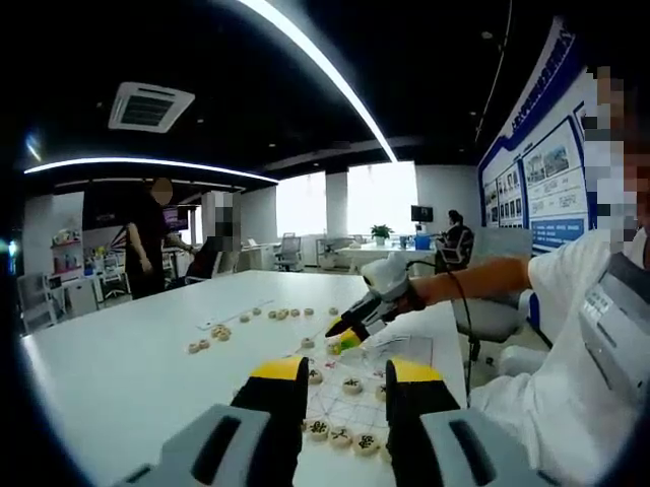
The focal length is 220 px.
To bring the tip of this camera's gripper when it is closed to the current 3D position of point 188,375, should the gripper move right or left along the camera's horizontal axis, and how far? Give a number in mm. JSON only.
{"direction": "left", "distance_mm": 264}

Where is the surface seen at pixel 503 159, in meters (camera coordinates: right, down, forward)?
(2.547, -1.617, 2.359)

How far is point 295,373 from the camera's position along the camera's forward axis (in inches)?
3.46

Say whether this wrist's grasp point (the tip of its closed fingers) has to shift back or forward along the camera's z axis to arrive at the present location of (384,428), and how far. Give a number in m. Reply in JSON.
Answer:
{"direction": "forward", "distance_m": 0.069}

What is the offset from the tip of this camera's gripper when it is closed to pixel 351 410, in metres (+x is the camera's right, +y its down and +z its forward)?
(0.017, 0.140, 0.106)

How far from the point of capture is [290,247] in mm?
4517

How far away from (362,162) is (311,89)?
2850 millimetres

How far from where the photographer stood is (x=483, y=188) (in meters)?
3.631

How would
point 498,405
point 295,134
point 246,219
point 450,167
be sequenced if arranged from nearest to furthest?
point 498,405
point 295,134
point 450,167
point 246,219

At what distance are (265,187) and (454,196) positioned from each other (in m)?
5.178

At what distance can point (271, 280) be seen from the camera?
1008 mm

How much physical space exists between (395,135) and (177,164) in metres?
4.340

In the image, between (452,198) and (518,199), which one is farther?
(452,198)

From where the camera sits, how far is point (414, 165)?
14.522 feet

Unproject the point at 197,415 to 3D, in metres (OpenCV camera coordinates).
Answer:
(-0.194, 0.207, 0.186)

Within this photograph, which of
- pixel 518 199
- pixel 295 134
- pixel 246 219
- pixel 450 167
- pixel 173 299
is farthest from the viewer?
pixel 246 219

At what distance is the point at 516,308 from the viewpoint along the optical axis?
3.085 feet

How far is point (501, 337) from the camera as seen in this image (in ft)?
2.492

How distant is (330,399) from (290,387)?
223mm

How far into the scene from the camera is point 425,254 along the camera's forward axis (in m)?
2.136

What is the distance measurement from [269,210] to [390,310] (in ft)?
20.137

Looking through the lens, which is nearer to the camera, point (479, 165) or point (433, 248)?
point (433, 248)

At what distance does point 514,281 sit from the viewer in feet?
1.192

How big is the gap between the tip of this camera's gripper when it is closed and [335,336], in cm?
34.2

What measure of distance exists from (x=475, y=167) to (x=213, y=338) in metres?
5.403

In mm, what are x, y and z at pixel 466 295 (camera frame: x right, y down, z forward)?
(265, 69, 394)
